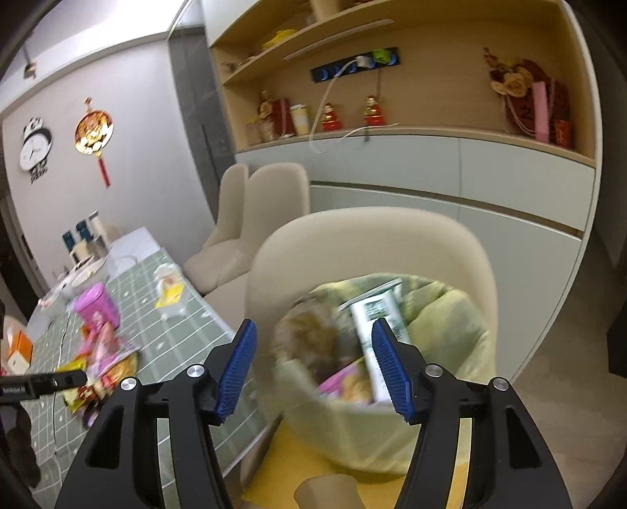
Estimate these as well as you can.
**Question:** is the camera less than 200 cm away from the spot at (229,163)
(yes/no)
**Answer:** yes

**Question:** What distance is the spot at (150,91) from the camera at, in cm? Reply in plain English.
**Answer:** The distance from the camera to the spot at (150,91) is 134.4 cm.

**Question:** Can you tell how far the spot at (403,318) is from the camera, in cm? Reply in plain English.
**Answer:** The distance from the camera to the spot at (403,318) is 27.7 cm.

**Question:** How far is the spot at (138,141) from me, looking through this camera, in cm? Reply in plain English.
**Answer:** The distance between the lens and the spot at (138,141) is 146.9 cm.

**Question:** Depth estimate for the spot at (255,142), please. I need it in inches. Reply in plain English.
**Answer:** The camera is separated from the spot at (255,142) by 52.2 in.

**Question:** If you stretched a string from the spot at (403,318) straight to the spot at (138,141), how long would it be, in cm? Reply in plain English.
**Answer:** A string stretched from the spot at (403,318) to the spot at (138,141) would measure 229.7 cm.

